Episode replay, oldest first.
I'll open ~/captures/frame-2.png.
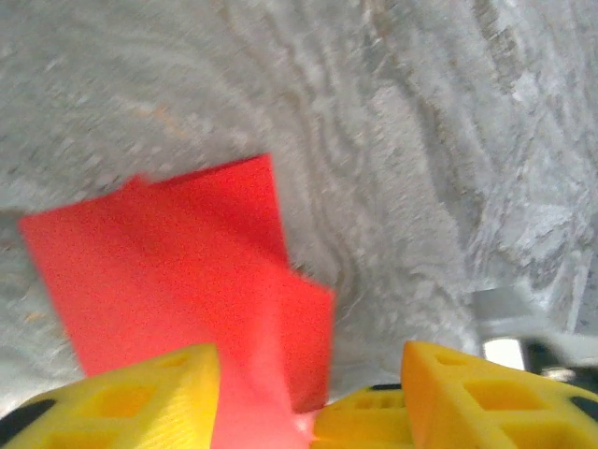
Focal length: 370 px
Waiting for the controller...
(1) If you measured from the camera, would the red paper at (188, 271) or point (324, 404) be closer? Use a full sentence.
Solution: Comparing the red paper at (188, 271) with point (324, 404), the nearer to the camera is the red paper at (188, 271).
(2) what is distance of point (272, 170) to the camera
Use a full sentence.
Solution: The distance from the camera to point (272, 170) is 173 mm.
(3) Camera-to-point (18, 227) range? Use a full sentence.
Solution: Point (18, 227) appears at a camera distance of 117 mm.
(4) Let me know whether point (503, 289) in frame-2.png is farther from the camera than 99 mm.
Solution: yes
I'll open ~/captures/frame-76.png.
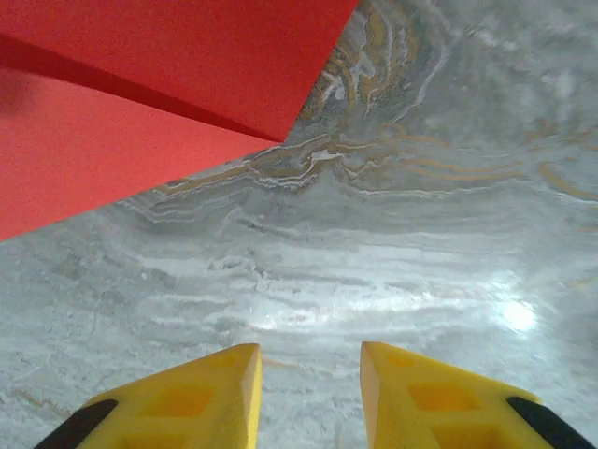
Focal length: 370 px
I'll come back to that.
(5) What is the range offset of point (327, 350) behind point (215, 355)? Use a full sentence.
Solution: Depth-wise, point (327, 350) exceeds point (215, 355) by 69 mm.
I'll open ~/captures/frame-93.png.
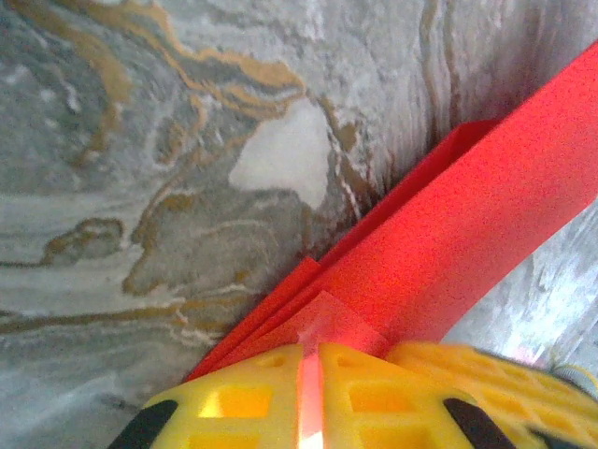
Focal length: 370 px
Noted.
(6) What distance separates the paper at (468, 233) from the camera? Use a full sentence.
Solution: The camera is separated from the paper at (468, 233) by 89 mm.
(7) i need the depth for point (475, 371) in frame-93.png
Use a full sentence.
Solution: Point (475, 371) in frame-93.png lies at roughly 105 mm from the camera.
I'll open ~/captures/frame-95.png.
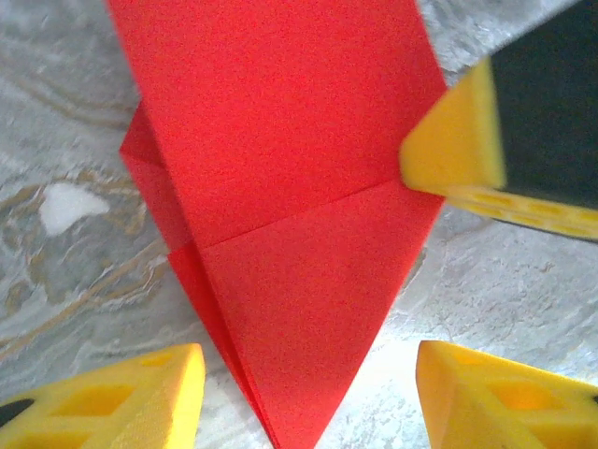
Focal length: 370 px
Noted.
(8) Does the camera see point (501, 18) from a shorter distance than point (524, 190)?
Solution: no
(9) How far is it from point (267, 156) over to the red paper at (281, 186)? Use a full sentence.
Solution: A straight line from point (267, 156) to the red paper at (281, 186) would be 11 mm long.
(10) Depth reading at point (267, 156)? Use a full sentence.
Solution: Point (267, 156) has a depth from the camera of 122 mm.
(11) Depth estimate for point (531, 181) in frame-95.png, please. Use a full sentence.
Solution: In camera coordinates, point (531, 181) in frame-95.png has a depth of 85 mm.
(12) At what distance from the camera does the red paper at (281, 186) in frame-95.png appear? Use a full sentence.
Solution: The distance between the camera and the red paper at (281, 186) in frame-95.png comes out to 122 mm.
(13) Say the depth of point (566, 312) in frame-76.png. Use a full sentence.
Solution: Looking through the camera, point (566, 312) in frame-76.png is about 144 mm away.
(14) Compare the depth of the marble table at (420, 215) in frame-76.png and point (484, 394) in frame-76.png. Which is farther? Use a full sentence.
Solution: When the marble table at (420, 215) in frame-76.png and point (484, 394) in frame-76.png are compared by camera distance, the farther is the marble table at (420, 215) in frame-76.png.
